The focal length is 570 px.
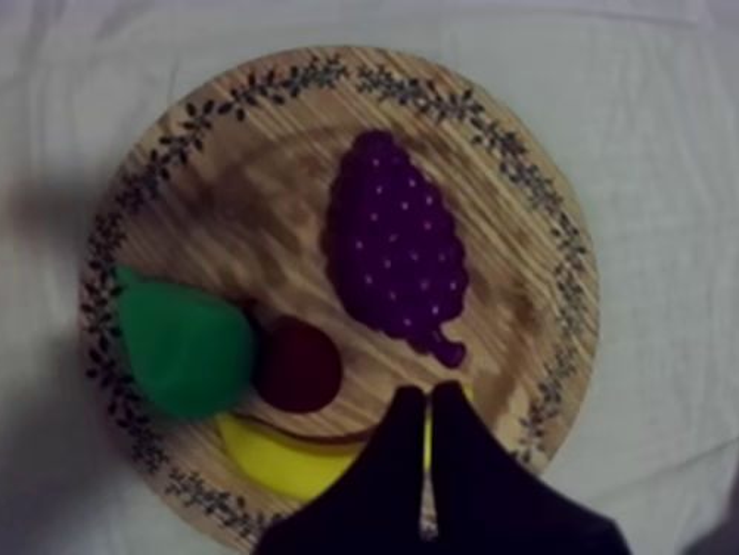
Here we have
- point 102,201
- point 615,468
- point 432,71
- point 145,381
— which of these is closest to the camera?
point 145,381

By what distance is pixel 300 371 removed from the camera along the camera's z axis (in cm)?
29.7

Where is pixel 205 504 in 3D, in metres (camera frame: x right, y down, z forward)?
(-0.102, 0.137, 0.319)

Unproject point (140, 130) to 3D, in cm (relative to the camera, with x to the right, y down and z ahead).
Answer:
(-14.2, -9.0, 32.5)

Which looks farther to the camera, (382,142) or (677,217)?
(677,217)

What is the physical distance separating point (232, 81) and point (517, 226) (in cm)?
19.8

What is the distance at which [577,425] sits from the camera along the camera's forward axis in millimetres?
366

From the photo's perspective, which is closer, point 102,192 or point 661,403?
point 102,192

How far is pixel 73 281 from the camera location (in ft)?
1.044

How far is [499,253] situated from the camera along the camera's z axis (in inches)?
13.95

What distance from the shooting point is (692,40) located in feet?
1.278

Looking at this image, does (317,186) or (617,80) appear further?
(617,80)

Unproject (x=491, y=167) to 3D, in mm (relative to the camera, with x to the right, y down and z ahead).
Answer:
(76, -69, 348)

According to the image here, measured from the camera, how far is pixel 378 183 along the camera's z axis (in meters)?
0.304

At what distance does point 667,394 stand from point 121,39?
18.02 inches

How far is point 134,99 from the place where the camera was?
1.064 feet

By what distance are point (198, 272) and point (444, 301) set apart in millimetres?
145

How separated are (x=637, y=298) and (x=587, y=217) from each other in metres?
0.071

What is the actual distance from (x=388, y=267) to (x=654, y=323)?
21.6cm

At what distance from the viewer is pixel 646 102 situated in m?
0.380

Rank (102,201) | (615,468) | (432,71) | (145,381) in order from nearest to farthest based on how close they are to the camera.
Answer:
(145,381)
(102,201)
(432,71)
(615,468)

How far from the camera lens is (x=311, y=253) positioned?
1.116 ft

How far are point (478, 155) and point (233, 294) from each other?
0.172 metres
